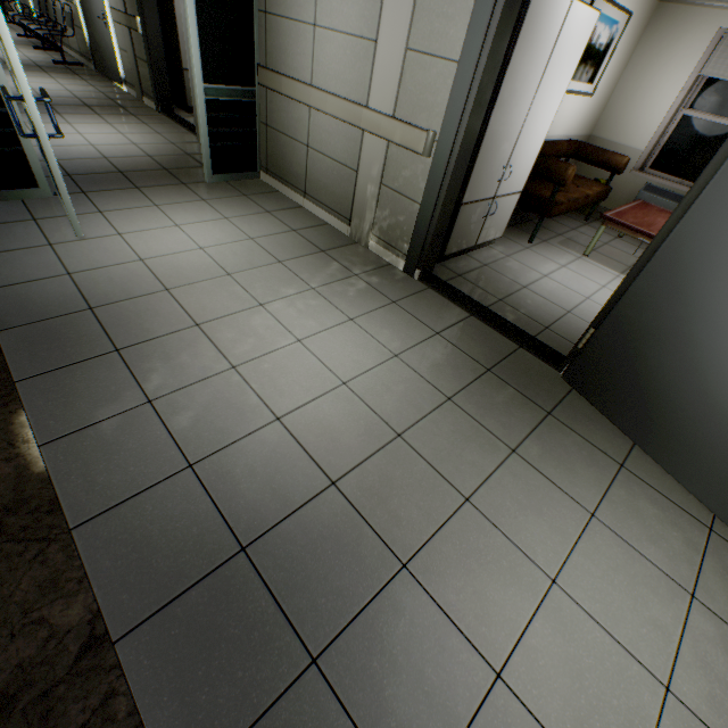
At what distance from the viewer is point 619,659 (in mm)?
1501

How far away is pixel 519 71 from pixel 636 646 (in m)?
3.73

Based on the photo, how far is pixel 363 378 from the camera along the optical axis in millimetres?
2436

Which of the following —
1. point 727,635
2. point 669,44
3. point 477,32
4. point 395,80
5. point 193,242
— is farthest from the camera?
point 669,44

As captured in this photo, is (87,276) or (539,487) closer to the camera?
(539,487)

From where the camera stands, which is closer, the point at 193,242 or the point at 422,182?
the point at 422,182

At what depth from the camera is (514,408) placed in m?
2.47

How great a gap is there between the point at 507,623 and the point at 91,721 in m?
1.50

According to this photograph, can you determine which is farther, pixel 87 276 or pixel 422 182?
pixel 422 182

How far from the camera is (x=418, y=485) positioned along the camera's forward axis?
6.32 feet

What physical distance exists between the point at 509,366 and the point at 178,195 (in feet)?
12.7

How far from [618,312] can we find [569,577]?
1593 mm

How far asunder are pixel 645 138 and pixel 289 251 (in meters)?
6.02

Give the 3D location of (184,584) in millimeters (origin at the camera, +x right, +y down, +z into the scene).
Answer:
(-707, 868, 1436)

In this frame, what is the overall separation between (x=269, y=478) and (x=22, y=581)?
0.95 meters

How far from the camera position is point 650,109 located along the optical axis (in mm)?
5492

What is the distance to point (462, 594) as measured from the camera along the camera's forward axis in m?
1.58

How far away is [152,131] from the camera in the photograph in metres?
5.49

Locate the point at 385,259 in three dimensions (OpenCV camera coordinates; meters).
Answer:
(0.22, -1.07, 3.73)

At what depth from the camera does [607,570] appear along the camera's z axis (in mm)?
1765

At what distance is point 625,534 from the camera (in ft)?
6.31

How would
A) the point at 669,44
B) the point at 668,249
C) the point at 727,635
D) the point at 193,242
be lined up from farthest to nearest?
the point at 669,44 > the point at 193,242 > the point at 668,249 > the point at 727,635

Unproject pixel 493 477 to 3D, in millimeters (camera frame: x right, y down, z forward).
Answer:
(724, 635, 2041)
